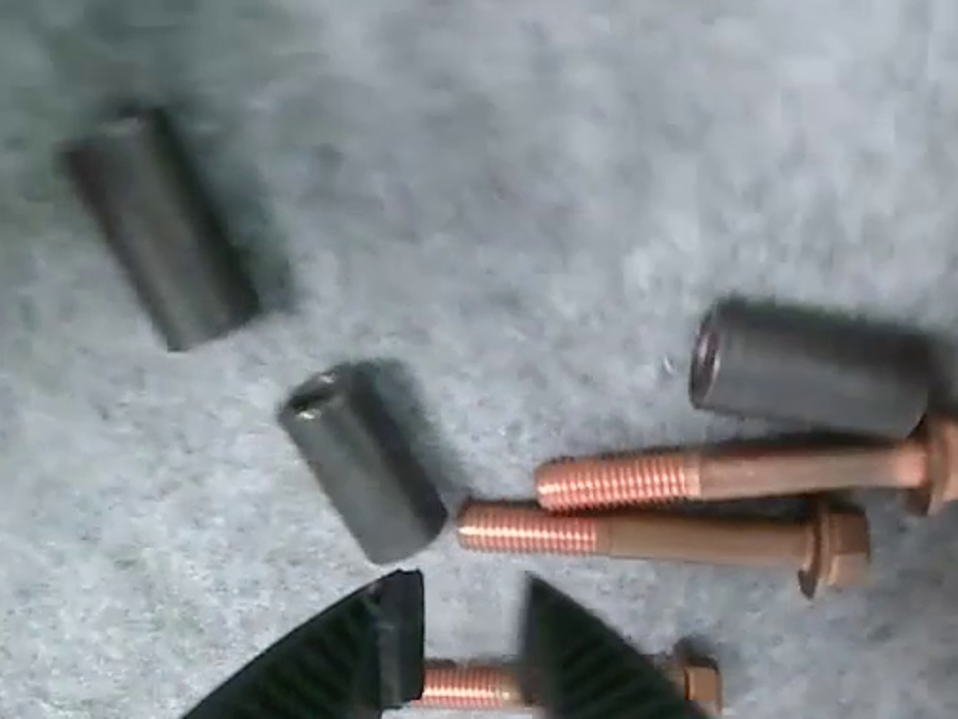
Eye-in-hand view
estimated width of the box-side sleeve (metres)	0.02
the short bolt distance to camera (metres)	0.19
